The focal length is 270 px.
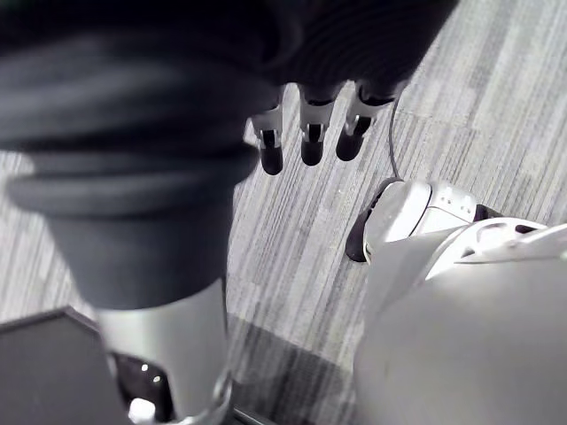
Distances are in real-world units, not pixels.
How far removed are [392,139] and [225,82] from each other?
23.80 inches

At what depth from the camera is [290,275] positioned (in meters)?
0.631

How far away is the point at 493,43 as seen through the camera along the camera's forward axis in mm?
513

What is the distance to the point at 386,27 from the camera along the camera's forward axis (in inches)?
2.38

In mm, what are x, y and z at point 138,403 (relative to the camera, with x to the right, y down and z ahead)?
(-32, 41, 61)

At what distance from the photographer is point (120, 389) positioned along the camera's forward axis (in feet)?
0.205

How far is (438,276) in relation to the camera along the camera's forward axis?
0.151 m

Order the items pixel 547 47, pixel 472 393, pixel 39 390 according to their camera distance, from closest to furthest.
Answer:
1. pixel 472 393
2. pixel 39 390
3. pixel 547 47

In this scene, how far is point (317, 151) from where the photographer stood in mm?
196

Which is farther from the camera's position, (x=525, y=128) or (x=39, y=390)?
(x=525, y=128)

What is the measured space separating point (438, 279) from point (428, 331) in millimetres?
36

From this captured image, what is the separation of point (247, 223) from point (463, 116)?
0.508m

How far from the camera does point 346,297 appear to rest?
1.953ft

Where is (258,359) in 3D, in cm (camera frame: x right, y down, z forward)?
(-4.4, 32.9, 64.5)

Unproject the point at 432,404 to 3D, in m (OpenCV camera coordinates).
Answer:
(0.059, 0.069, 0.100)

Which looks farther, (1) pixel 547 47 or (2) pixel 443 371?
(1) pixel 547 47

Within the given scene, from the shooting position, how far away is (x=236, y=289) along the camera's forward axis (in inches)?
26.14

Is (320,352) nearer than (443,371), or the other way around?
(443,371)

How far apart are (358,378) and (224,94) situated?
0.163 metres

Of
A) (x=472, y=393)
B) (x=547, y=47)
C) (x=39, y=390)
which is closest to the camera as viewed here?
(x=472, y=393)

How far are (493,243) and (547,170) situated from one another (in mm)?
509

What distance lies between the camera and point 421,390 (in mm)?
108

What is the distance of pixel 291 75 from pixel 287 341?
0.643 m
